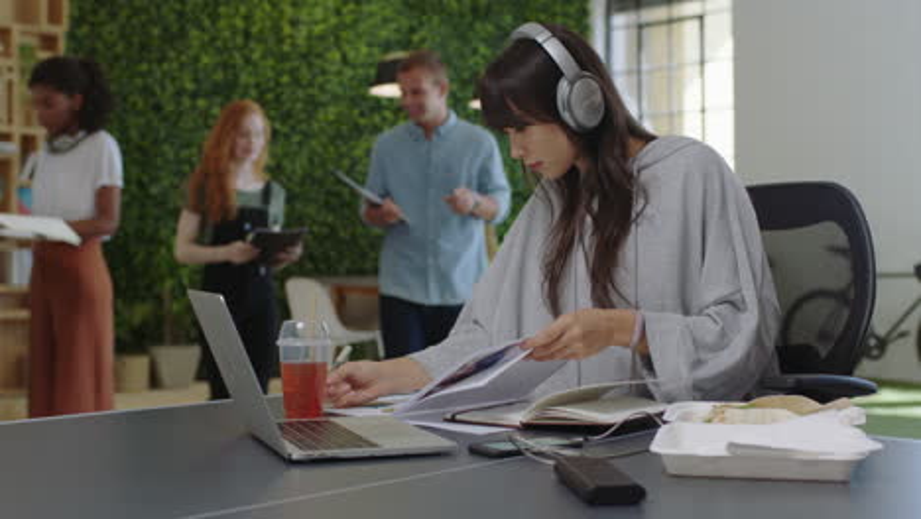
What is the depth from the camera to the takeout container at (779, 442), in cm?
95.9
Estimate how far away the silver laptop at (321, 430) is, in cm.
114.9
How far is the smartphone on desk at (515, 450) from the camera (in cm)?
111.3
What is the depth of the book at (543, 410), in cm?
128.4
